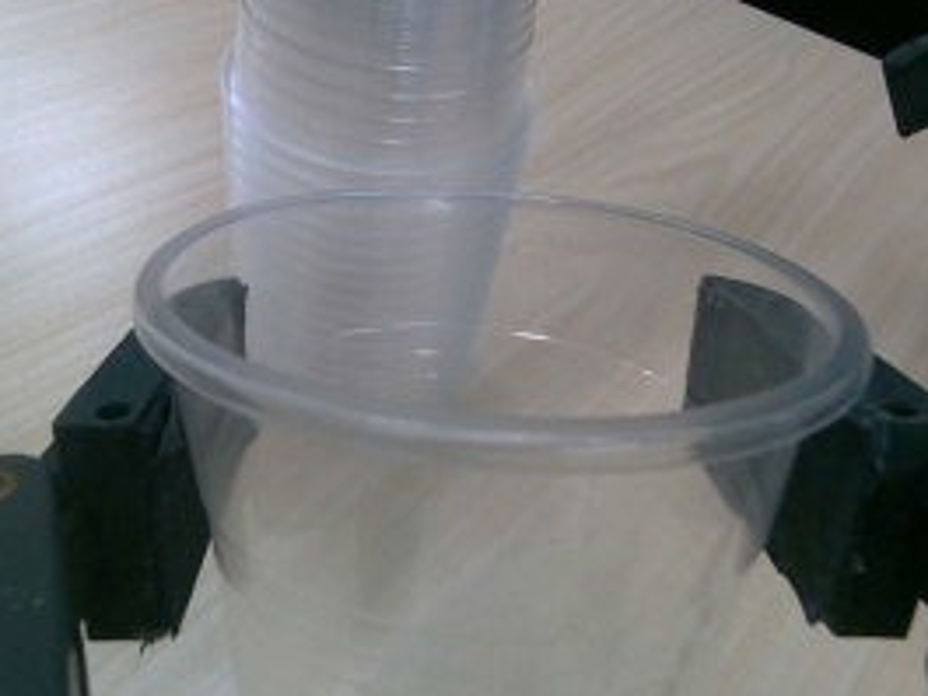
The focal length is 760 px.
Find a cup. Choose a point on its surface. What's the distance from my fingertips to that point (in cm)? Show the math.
Where the fingertips would meet: at (460, 334), depth ≈ 11.4 cm
Cup: at (492, 533), depth ≈ 6.0 cm
Ahead = object depth - fingertip depth = 6.0 - 11.4 = -5.4 cm
Right of the fingertips ≈ -0.2 cm
Down from the fingertips ≈ 1.2 cm
Distance = √(ahead² + right² + down²) = √((-5.4)² + (-0.2)² + 1.2²) = 5.5 cm
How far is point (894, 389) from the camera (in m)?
0.075
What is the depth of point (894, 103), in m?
0.210
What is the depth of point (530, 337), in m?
0.135
